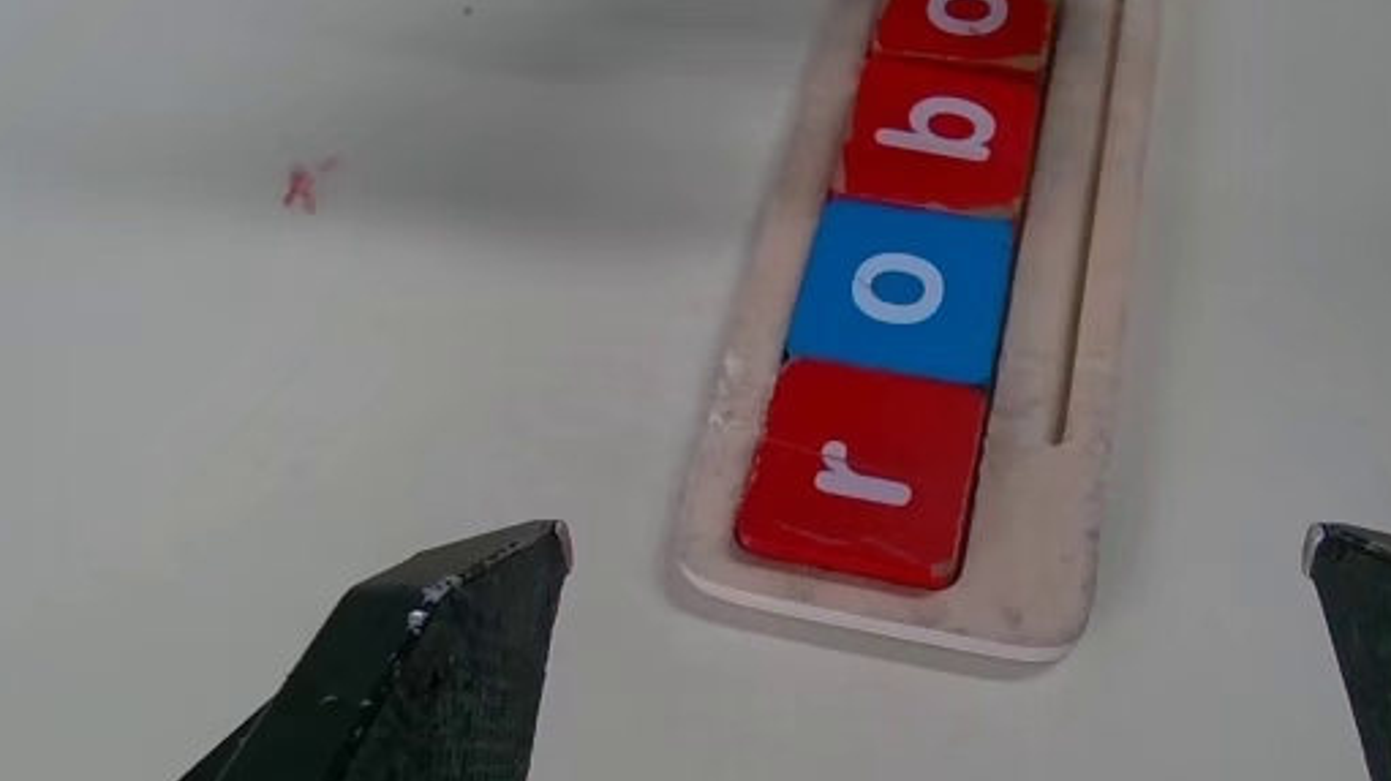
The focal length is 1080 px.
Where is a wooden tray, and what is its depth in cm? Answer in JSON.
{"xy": [1098, 406], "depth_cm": 16.0}
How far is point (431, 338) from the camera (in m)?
0.17
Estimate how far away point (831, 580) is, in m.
0.15
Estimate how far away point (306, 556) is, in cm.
15.2
